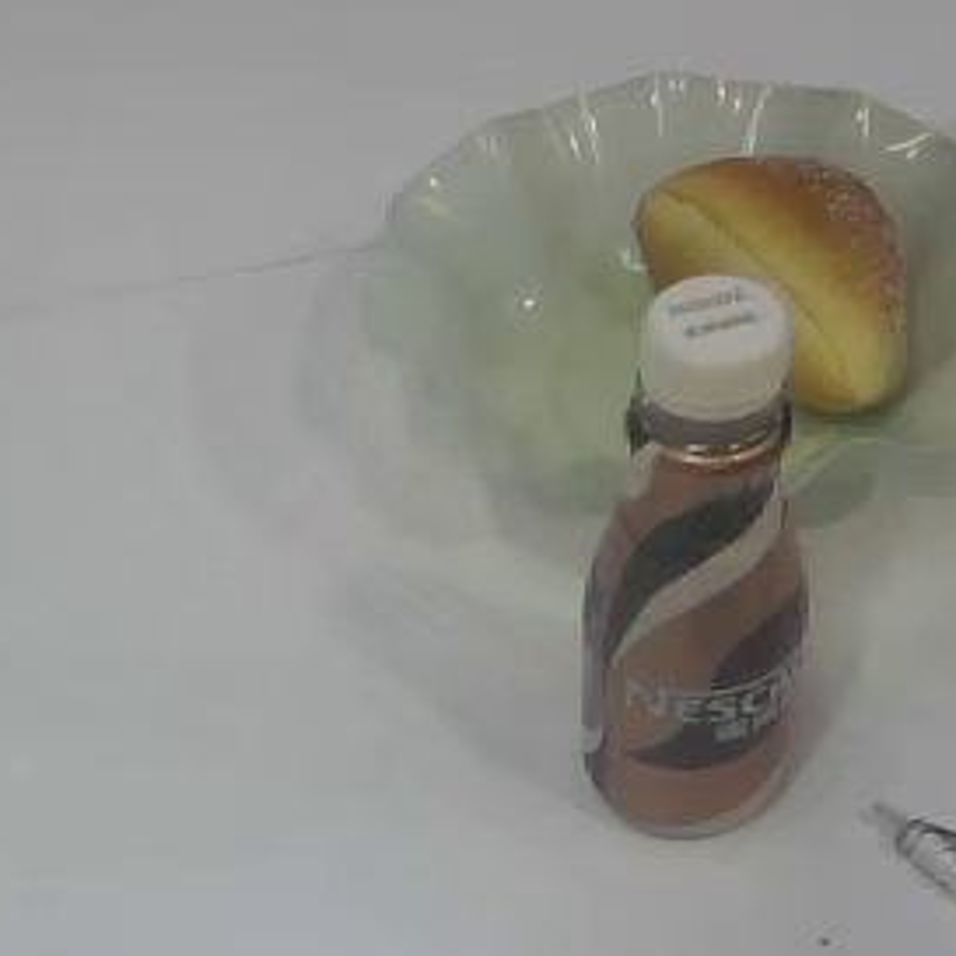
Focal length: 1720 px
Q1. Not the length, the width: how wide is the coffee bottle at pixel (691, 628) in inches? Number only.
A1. 1.9

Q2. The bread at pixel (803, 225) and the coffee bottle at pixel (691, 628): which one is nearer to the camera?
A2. coffee bottle

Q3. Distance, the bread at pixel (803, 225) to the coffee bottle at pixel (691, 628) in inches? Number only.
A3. 7.9

